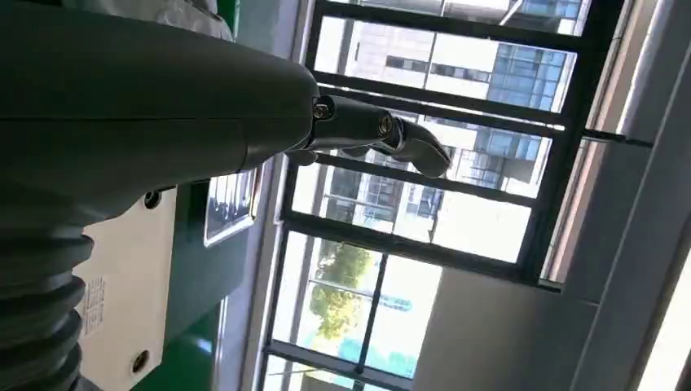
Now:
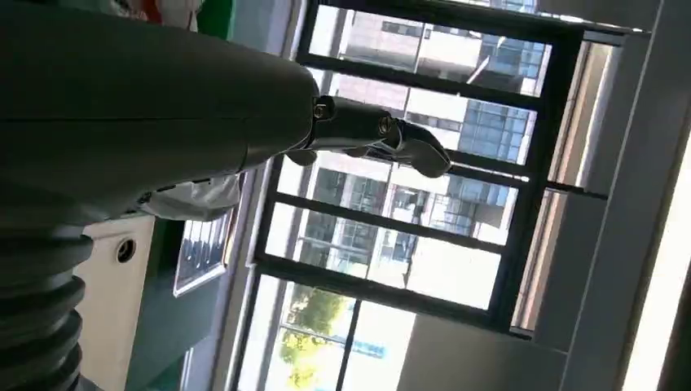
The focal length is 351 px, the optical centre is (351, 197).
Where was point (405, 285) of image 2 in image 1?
[430, 240]
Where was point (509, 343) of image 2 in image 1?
[538, 295]
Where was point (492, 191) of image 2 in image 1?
[522, 144]
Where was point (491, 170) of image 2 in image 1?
[522, 119]
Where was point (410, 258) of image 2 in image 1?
[435, 215]
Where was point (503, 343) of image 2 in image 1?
[532, 295]
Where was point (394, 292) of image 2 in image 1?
[420, 246]
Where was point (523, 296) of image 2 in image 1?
[553, 248]
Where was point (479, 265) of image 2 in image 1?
[507, 220]
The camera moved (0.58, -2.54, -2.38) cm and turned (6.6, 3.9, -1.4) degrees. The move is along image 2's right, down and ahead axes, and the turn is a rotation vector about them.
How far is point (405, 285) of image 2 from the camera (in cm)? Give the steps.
In image 1: (430, 240)
Lens distortion: small
With the camera's turn undone = (430, 240) rotated by (-6.6, -3.9, 1.4) degrees = (405, 283)
Disparity in y = 283 - 285 = -2 px, too small to triangulate
Depth by eye: about 266.4 cm
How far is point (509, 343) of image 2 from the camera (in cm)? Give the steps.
In image 1: (538, 295)
Lens distortion: small
With the camera's turn undone = (538, 295) rotated by (-6.6, -3.9, 1.4) degrees = (512, 340)
Disparity in x = 512 - 509 = 3 px, too small to triangulate
Depth by eye: about 250.4 cm
